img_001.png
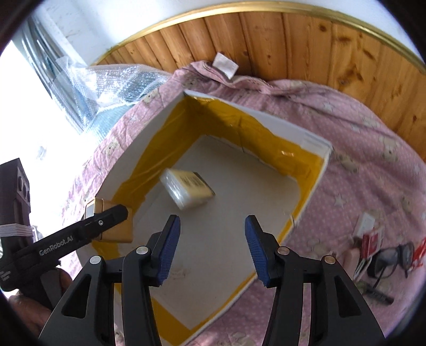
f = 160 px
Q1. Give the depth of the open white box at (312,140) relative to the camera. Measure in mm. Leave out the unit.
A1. 144

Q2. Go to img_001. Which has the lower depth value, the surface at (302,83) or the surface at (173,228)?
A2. surface at (173,228)

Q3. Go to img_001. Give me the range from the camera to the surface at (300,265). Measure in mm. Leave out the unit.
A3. 62

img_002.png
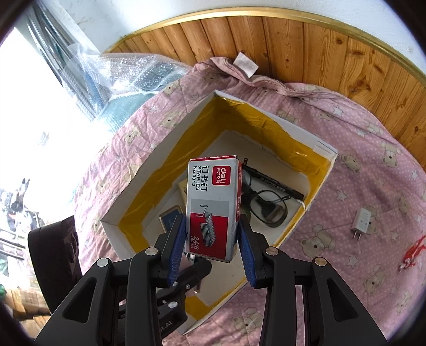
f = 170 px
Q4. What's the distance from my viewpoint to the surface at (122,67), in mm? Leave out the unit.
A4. 543

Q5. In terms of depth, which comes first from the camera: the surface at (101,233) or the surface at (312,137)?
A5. surface at (312,137)

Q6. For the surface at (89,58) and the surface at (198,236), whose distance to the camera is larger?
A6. surface at (89,58)

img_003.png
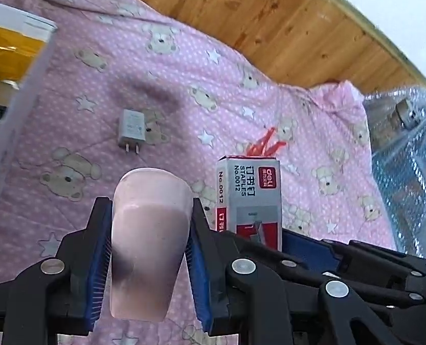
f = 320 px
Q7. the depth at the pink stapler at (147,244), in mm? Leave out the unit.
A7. 94

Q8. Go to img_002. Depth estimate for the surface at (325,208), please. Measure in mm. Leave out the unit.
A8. 252

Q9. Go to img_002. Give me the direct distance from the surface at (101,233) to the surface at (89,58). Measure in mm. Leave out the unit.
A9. 828

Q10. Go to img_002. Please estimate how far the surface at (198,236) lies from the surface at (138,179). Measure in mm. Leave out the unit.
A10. 189

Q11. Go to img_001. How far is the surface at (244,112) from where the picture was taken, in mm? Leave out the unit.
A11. 188

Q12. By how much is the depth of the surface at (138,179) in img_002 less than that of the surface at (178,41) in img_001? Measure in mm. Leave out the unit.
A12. 90

